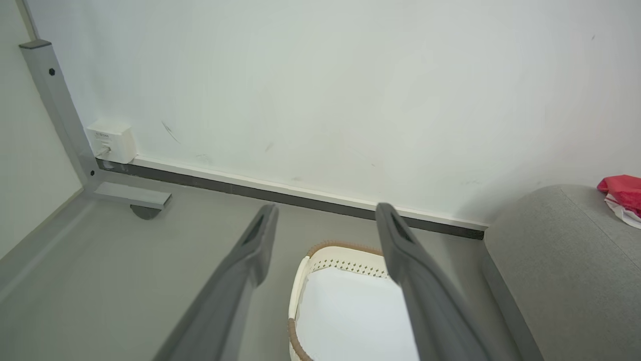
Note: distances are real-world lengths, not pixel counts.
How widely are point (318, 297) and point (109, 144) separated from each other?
646 millimetres

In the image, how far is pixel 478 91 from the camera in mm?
543

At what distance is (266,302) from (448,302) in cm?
53.6

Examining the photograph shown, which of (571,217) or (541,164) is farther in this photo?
(541,164)

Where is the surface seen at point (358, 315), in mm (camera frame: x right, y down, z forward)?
(76, 247, 485)

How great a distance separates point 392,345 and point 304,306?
0.597 feet

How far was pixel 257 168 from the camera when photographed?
0.701 metres

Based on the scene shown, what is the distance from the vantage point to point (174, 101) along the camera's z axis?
1.927 feet

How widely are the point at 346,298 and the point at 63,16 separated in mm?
841

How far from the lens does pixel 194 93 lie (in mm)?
573

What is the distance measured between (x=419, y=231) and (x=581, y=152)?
1.570ft

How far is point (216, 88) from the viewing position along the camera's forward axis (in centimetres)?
56.5

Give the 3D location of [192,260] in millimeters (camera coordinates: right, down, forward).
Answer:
(-300, 162, 566)

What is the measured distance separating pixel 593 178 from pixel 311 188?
0.823 metres

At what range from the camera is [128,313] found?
457 mm

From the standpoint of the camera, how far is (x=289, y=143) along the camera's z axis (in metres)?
0.649

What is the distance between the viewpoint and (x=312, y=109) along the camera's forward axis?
58.8 cm

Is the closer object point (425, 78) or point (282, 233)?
point (425, 78)

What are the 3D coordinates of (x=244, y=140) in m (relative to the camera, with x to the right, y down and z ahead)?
(-0.202, -0.134, 0.648)

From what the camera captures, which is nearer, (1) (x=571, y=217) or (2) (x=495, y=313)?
(1) (x=571, y=217)

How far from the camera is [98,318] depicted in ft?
1.442
